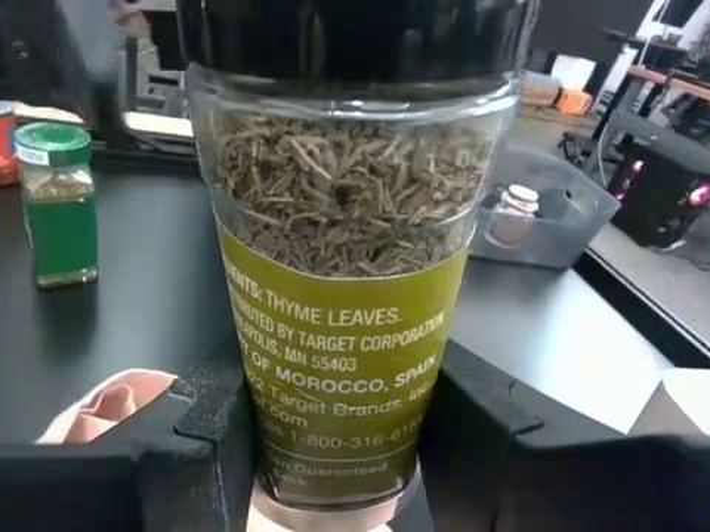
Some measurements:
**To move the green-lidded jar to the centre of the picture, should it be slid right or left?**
Right

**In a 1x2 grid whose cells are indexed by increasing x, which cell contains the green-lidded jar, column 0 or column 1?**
Column 0

